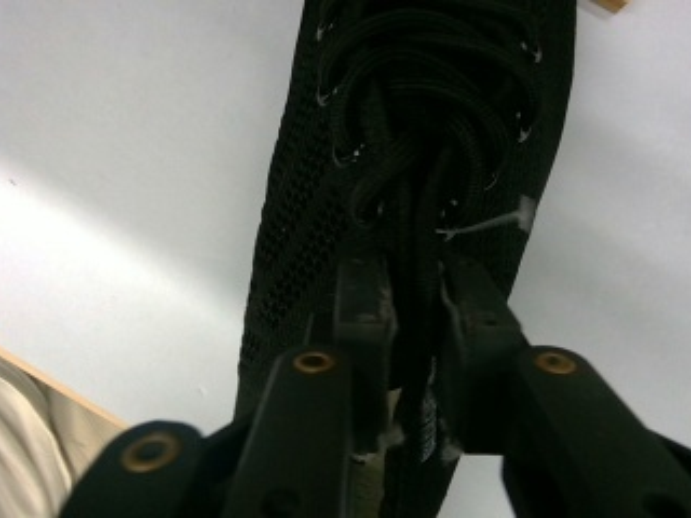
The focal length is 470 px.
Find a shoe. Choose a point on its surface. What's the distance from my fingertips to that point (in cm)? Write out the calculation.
Where the fingertips would meet: at (400, 294), depth ≈ 11.2 cm
Shoe: at (419, 132), depth ≈ 12.4 cm
Ahead = object depth − fingertip depth = 12.4 − 11.2 = 1.2 cm
Right of the fingertips ≈ 0.6 cm
Down from the fingertips ≈ -4.2 cm
Distance = √(ahead² + right² + down²) = √(1.2² + 0.6² + (-4.2)²) = 4.4 cm
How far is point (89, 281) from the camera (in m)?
0.209
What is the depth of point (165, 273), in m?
0.206
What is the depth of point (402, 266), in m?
0.114
